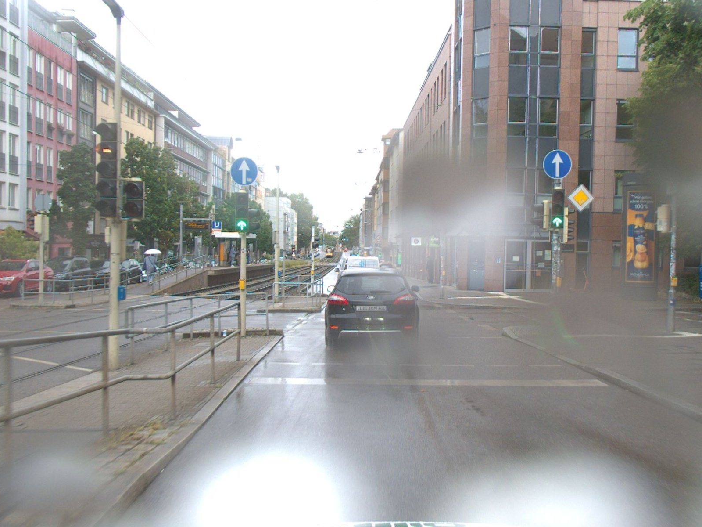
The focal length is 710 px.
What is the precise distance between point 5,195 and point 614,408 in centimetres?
4368

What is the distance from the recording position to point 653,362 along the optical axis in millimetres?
10561

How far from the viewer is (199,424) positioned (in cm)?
700

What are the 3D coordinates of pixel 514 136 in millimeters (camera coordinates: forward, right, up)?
(34526, 8042, 5916)

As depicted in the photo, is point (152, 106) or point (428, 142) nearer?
point (428, 142)

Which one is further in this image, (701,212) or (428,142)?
(428,142)

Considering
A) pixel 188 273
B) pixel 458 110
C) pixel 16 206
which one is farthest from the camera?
pixel 16 206

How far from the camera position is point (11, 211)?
146 feet

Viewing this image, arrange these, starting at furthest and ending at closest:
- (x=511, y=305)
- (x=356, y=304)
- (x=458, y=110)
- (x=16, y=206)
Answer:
(x=16, y=206) → (x=458, y=110) → (x=511, y=305) → (x=356, y=304)

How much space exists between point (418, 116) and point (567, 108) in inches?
1003

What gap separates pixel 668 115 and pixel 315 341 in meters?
18.3

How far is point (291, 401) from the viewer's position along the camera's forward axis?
8280 millimetres

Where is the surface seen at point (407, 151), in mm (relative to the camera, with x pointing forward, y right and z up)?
(69445, 5587, 10457)

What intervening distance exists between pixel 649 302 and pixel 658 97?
7.28m

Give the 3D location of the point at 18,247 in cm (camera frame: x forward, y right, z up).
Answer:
(3740, -1726, 79)

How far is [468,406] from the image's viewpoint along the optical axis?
7.84 m

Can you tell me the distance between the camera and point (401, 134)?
252 feet

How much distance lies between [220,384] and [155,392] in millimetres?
787

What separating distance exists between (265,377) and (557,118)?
2838 cm

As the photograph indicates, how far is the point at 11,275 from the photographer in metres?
32.4

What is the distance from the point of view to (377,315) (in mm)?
12551

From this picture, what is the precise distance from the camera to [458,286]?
36.9 meters

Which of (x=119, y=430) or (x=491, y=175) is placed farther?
(x=491, y=175)
